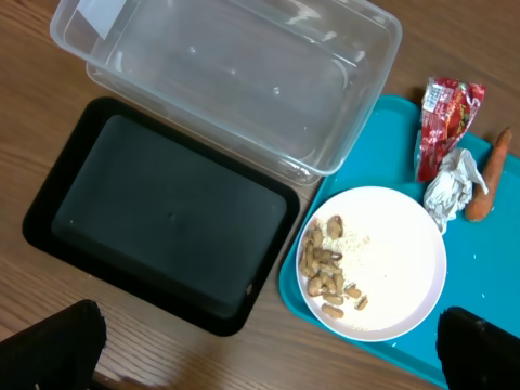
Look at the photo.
<question>Should a rope on the teal tray at 517,252 be pulled rightwards to centre it in the frame?</question>
<answer>no</answer>
<question>Of the two sideways gaps around the black tray at 154,211, is the gap to the left border the smaller one?</question>
<answer>yes</answer>
